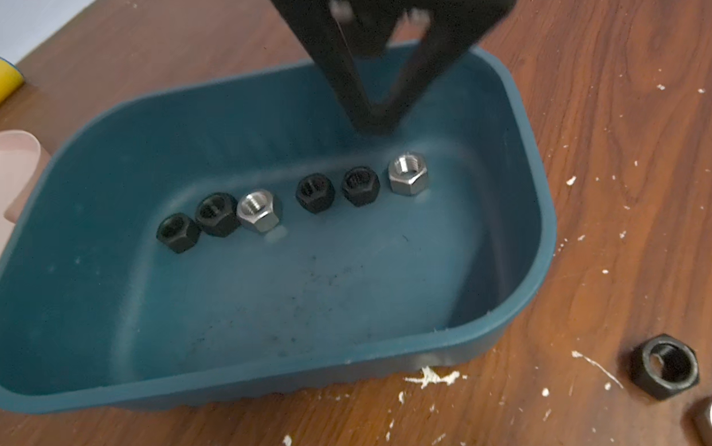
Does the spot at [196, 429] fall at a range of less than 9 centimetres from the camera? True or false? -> False.
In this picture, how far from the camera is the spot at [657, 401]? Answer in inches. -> ~5.8 inches.
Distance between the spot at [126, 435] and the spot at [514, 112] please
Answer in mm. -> ~246 millimetres.
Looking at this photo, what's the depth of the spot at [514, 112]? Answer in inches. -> ~6.8 inches.
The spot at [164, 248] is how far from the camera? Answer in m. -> ~0.276 metres.
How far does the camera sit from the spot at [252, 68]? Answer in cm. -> ~37.2 centimetres.
